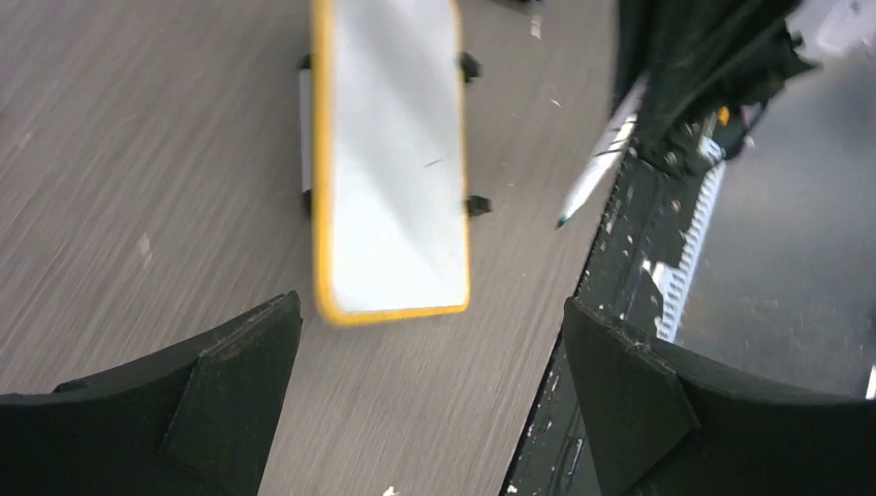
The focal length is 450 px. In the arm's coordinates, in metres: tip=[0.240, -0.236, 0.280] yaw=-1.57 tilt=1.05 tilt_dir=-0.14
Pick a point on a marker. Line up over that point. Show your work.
Marker: at (606, 157)
Spot straight below the gripper: (383, 312)
Error right in the image ≈ 0.089 m
Error up in the image ≈ 0.069 m
Image right, in the arm's axes = (cos(yaw), sin(yaw)) = (cos(-1.57), sin(-1.57)) = (0.001, -1.000)
Image up, in the arm's axes = (-sin(yaw), cos(yaw)) = (1.000, 0.001)
Move = error right × image right + error up × image up = 0.089 × (0.001, -1.000) + 0.069 × (1.000, 0.001) = (0.069, -0.089) m
Goal = tip + move = (0.240, -0.236) + (0.069, -0.089) = (0.309, -0.325) m
Length of the move = √(0.069² + (-0.089)²) = 0.113 m
Lined up before moving (within 0.02 m)? 0.113 ≥ 0.02, so no
